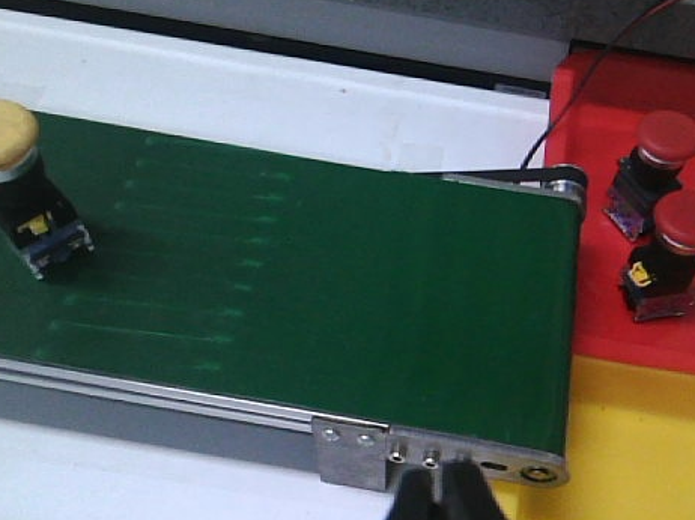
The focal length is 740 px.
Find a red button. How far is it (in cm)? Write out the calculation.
Pixel: (668, 134)
Edges: (647, 114), (690, 157)
Span in pixels = sqrt((690 - 647)**2 + (157 - 114)**2) = 61 px
Actual span ~ 3.6 cm
Depth = focal length * actual span / span in pixels = 740 * 3.6 / 61 = 43.7 cm
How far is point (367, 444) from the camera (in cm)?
32.9
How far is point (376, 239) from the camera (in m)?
0.38
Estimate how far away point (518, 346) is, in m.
0.35
